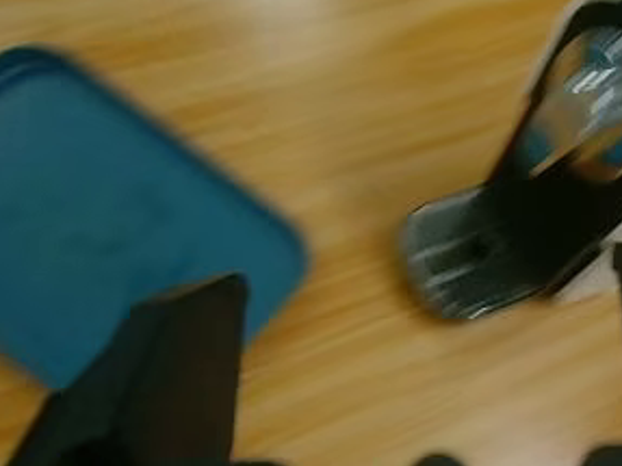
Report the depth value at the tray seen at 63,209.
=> Approximately 43.0 centimeters
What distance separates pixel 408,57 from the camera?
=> Approximately 50.7 centimeters
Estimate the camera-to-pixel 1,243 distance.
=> Approximately 41.8 centimeters
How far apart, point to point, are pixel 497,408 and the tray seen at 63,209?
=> Approximately 29.6 centimeters
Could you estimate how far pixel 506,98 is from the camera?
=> Approximately 50.0 centimeters
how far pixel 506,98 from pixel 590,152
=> Approximately 21.6 centimeters
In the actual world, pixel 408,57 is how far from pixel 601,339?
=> Approximately 25.6 centimeters
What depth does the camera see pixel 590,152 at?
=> Approximately 29.4 centimeters
